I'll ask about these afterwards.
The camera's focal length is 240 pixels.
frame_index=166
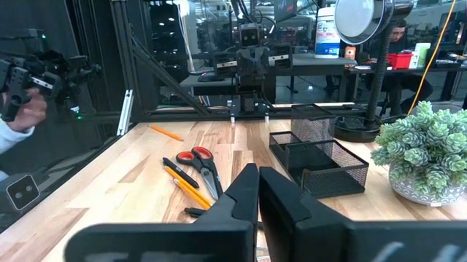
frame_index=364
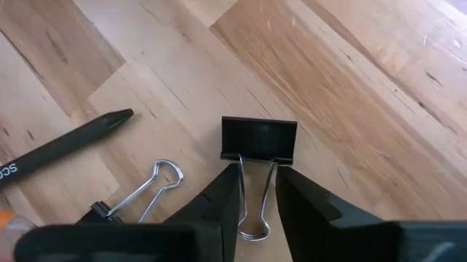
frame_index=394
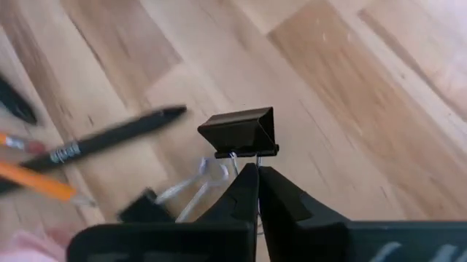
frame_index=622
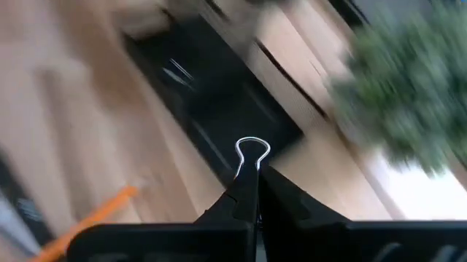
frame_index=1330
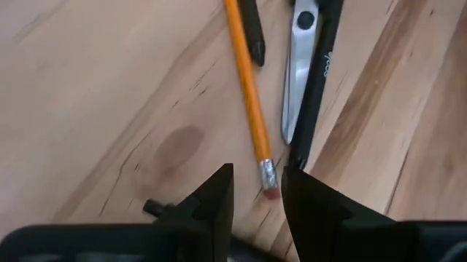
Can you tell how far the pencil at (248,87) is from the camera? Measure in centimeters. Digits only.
13
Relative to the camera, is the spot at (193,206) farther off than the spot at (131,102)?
No.
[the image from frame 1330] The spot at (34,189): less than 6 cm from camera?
No.
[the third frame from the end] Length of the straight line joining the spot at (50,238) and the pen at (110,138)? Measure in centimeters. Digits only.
7
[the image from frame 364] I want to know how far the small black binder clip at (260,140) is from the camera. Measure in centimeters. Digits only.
11
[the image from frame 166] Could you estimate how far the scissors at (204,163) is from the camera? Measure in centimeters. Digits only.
48
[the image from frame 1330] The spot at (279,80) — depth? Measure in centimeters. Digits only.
14
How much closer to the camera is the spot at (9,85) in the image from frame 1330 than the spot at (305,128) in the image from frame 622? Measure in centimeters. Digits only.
14
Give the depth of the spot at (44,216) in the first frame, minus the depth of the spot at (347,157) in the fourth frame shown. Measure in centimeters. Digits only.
9
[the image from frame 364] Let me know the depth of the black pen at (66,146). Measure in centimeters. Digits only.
12
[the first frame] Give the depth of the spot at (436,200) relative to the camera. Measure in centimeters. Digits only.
33
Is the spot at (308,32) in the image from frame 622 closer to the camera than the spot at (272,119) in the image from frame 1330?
No.
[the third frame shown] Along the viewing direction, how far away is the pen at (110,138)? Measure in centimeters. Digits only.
13
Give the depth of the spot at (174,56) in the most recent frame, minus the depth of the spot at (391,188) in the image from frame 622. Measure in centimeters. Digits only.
-12
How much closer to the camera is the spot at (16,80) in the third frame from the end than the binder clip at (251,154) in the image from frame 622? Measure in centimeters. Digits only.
8
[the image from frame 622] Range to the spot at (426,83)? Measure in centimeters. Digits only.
17
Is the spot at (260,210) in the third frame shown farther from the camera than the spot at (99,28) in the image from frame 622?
No.
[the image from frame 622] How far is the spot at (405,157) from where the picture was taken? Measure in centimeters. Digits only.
20
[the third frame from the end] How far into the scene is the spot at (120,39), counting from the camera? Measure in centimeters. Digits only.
15
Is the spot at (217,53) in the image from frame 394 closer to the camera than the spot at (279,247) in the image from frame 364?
No.
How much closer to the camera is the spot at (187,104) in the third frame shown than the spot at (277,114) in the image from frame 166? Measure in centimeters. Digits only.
62
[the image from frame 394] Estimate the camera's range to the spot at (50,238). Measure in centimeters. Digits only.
13
